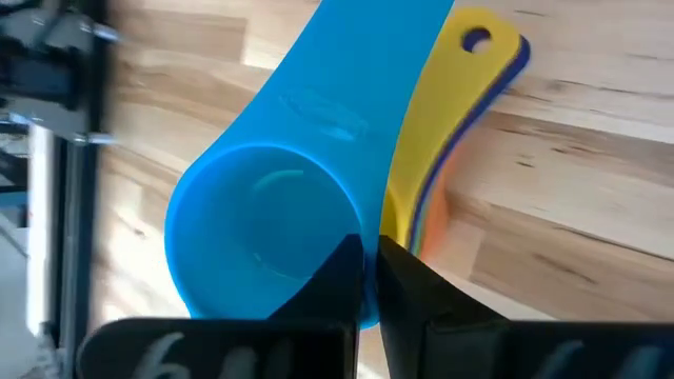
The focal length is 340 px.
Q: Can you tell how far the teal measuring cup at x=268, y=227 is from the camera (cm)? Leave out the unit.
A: 12.3
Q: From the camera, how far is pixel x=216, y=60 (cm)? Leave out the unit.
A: 27.3
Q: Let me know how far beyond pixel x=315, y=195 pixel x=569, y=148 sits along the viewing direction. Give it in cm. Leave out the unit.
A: 3.3
